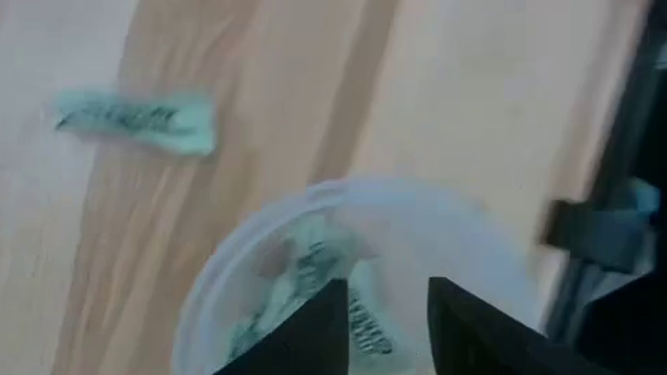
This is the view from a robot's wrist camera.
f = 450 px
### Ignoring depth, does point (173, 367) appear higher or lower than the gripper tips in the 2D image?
Point (173, 367) is lower in the 2D image.

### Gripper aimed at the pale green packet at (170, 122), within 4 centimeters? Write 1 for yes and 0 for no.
0

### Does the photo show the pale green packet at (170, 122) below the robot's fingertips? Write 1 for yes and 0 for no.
0.

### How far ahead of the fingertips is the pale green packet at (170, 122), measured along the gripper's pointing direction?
It's 0.094 meters.

